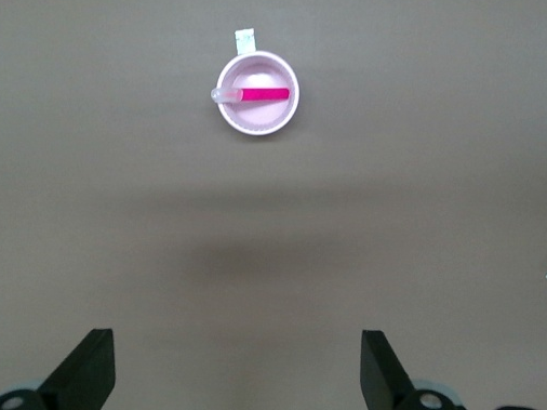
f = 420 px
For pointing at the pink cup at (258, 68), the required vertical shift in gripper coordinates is up.
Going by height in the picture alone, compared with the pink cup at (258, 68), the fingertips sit lower.
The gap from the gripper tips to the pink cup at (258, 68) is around 41.0 cm.
